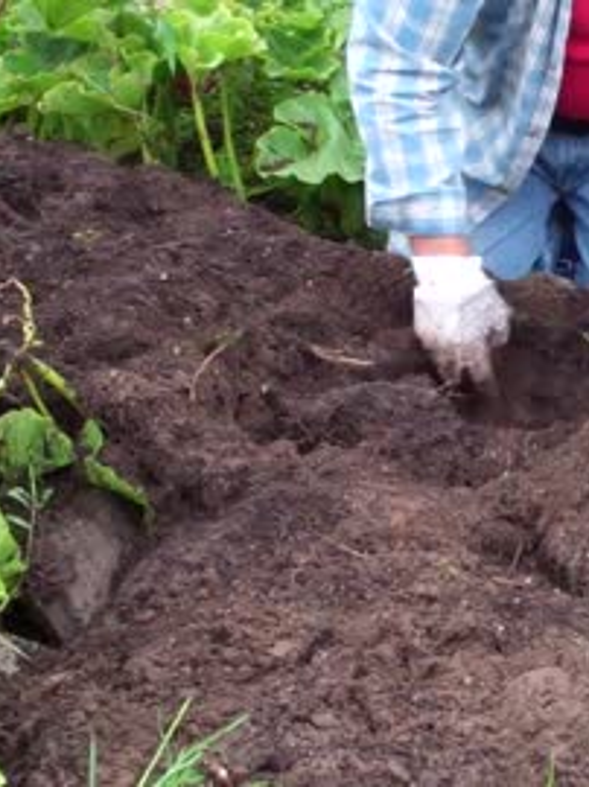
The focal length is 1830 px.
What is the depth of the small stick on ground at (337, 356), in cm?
269.7
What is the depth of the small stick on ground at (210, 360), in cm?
256.4
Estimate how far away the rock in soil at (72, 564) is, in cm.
226.6
